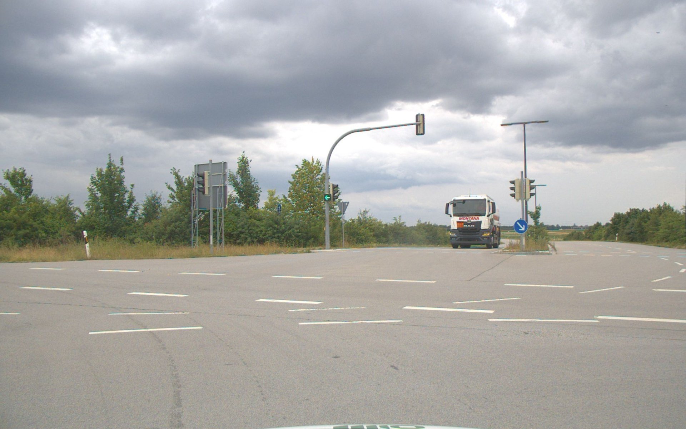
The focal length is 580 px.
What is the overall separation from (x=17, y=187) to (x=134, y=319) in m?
27.5

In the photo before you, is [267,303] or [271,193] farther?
[271,193]

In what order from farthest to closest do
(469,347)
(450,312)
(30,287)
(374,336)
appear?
1. (30,287)
2. (450,312)
3. (374,336)
4. (469,347)

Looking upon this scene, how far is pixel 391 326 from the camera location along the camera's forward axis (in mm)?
7978

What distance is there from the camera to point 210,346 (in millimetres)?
6878

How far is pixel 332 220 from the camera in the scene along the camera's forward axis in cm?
3711

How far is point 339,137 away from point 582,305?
21854 mm

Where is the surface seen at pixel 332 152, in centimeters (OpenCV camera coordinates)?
(-87, -294, 3046)

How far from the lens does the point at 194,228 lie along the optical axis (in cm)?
3594

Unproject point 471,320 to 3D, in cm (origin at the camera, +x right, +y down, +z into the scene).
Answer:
(178, 150, 831)

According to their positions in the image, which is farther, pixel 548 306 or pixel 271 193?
pixel 271 193

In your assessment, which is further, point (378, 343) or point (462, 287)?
point (462, 287)

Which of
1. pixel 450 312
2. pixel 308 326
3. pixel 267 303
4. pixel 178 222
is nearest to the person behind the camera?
pixel 308 326

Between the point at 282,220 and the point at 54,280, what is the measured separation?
1908 cm

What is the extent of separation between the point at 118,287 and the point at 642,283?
38.4 feet

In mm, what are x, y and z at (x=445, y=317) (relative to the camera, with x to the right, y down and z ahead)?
(1436, 1507, 8535)

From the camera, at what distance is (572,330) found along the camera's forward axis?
297 inches

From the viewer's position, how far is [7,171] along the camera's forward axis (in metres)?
31.7

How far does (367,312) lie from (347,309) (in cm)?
43

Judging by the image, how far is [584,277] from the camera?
13942 mm

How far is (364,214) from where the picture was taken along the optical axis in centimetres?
4542

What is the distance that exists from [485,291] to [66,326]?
7.46 meters

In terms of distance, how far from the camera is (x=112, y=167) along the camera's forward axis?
1342 inches
